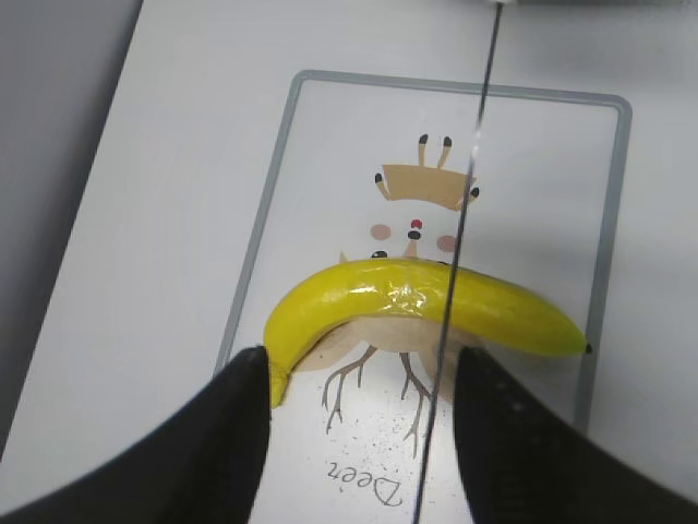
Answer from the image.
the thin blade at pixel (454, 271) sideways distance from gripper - 0.054 metres to the right
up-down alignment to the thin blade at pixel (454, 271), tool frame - 0.048 metres down
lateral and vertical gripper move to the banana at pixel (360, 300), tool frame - 0.001 metres to the right, then 0.063 metres down
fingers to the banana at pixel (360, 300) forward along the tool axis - 0.170 metres
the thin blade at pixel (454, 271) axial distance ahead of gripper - 0.176 metres
